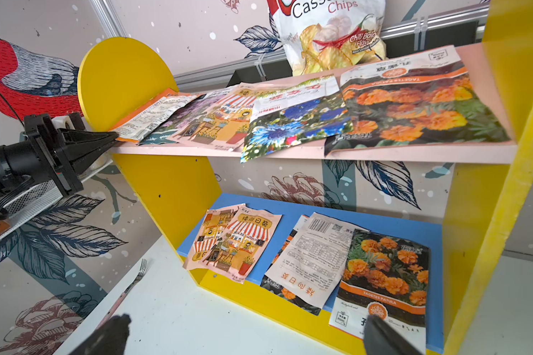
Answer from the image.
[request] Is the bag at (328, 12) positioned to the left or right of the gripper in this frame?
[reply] Right.
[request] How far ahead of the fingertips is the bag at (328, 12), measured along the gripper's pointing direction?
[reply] 14 inches.
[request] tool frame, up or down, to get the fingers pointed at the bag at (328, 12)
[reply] Up.
